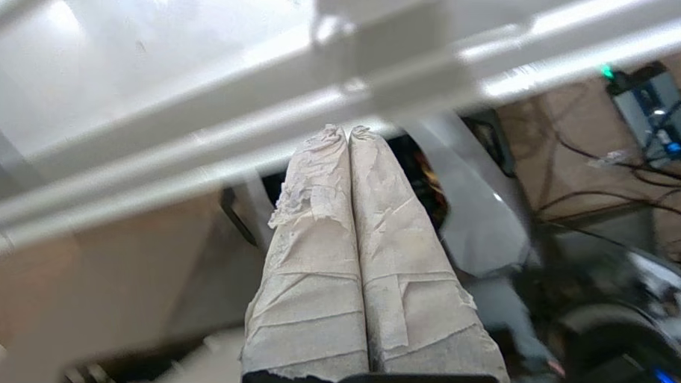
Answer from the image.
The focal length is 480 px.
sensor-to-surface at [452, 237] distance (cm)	98.1
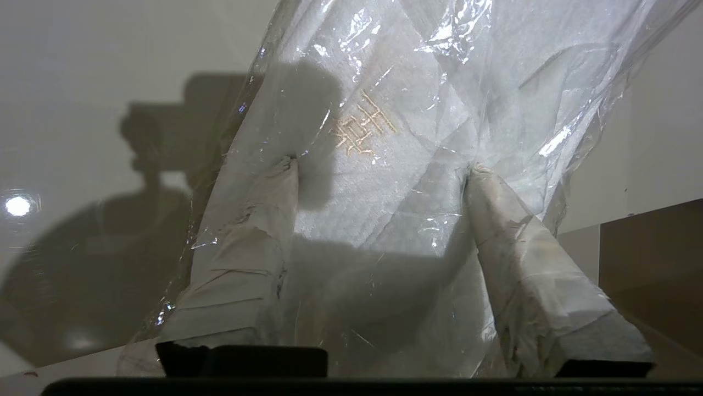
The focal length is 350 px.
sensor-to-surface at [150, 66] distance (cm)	24.5
